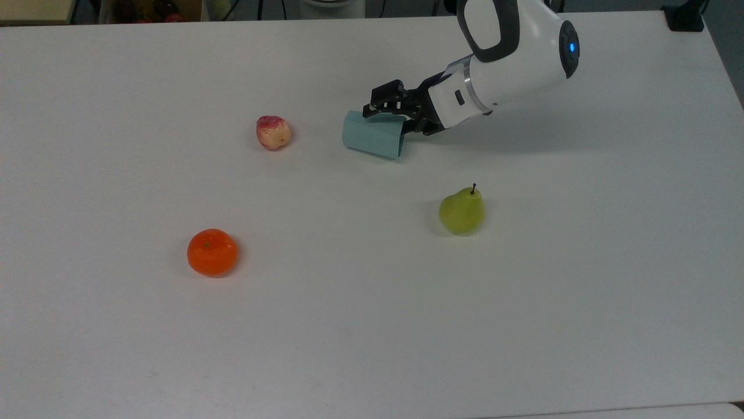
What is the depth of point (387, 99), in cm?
81.9
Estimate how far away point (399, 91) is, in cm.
80.2
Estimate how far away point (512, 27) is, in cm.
66.3
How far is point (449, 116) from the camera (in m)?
0.729
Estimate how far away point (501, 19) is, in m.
0.659
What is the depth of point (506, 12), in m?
0.657
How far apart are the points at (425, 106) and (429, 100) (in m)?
0.014
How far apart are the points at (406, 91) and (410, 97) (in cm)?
1.2
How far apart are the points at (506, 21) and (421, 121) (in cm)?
24.4
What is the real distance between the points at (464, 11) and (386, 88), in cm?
18.2
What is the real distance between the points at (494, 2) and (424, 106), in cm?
19.5
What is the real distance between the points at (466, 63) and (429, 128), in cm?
18.7
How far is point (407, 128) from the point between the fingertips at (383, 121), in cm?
4.6
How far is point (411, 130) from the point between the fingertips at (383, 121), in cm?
5.2
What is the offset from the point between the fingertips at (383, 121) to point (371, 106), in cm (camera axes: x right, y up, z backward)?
-2.2, 1.6, 5.4
